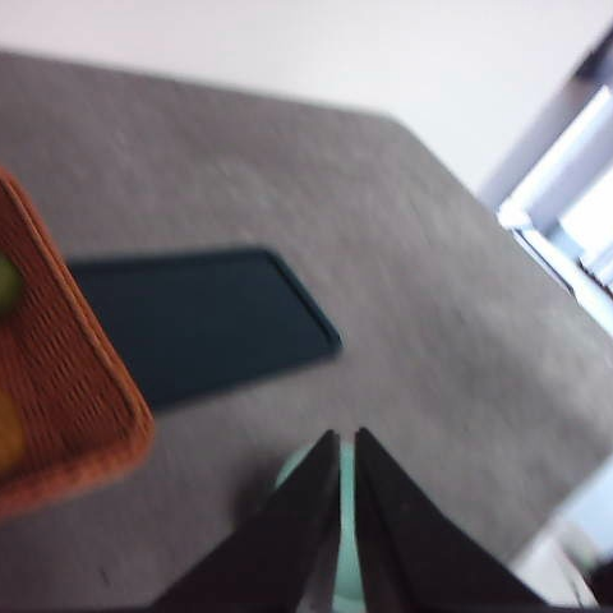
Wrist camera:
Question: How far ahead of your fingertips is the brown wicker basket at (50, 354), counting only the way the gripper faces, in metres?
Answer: Roughly 0.259 m ahead of the tips.

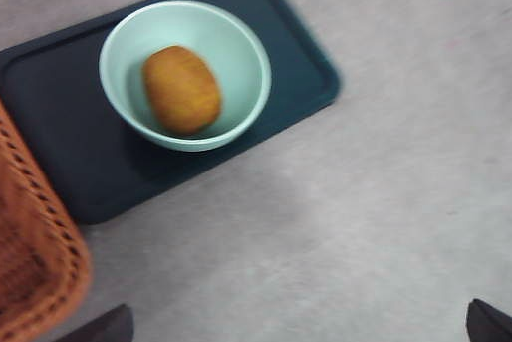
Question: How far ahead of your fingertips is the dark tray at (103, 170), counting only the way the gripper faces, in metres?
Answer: Roughly 0.243 m ahead of the tips.

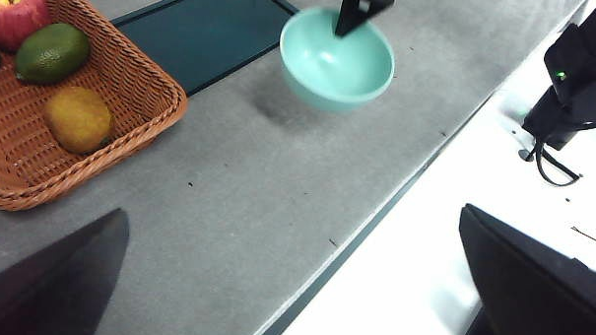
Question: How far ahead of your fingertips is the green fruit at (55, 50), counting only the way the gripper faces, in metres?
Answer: Roughly 0.366 m ahead of the tips.

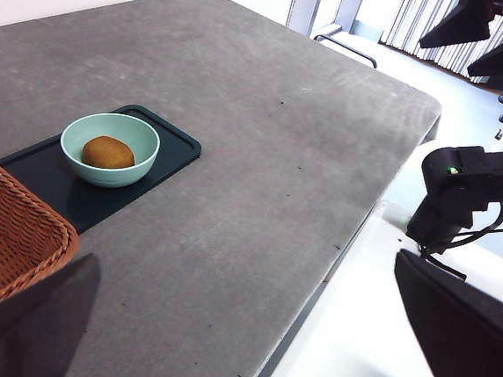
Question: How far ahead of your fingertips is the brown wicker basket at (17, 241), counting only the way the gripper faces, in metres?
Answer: Roughly 0.262 m ahead of the tips.

